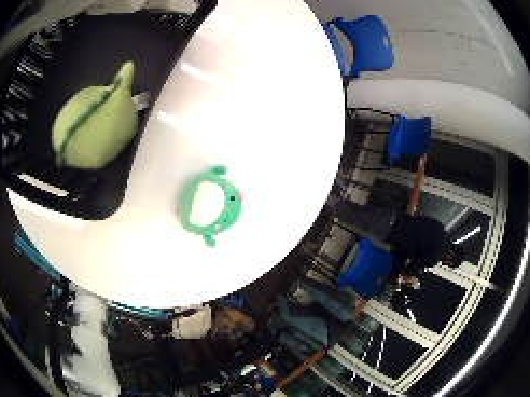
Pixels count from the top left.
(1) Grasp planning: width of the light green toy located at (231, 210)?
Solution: 115 mm.
